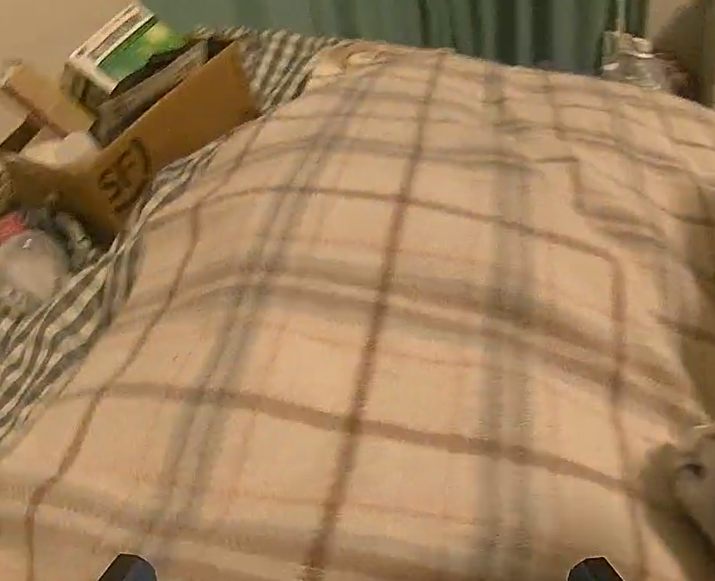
Q: Find the depth of the blanket located at (x=381, y=308). A rough figure will do. Answer in a sentence.
A: I'd estimate 0.19 meters.
Q: Find the depth of the plastic bottle located at (x=29, y=257). A rough figure will do. Answer in a sentence.
A: I'd estimate 0.38 meters.
Q: Find the depth of the surface at (x=388, y=476). A rough figure will do. Answer in a sentence.
A: I'd estimate 0.14 meters.
Q: Find the depth of the surface at (x=21, y=113). A rough figure will do. Answer in a sentence.
A: I'd estimate 0.38 meters.
Q: Find the depth of the surface at (x=580, y=11). A rough figure will do. Answer in a sentence.
A: I'd estimate 1.85 meters.
Q: Find the depth of the surface at (x=99, y=504). A rough figure will do. Answer in a sentence.
A: I'd estimate 0.14 meters.
Q: The surface at (x=223, y=449) closer than 0.085 meters to the lens?
A: No.
